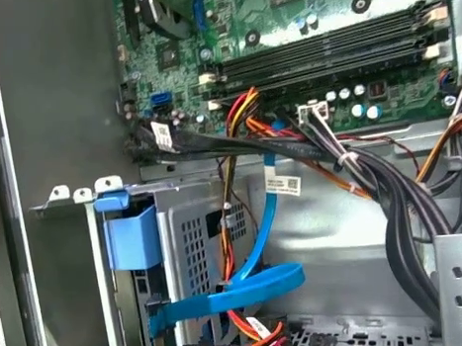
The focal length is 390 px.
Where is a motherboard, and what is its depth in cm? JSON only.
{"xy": [357, 43], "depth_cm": 25.5}
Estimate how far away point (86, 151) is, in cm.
29.5
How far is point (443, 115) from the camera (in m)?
0.246
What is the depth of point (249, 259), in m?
0.266
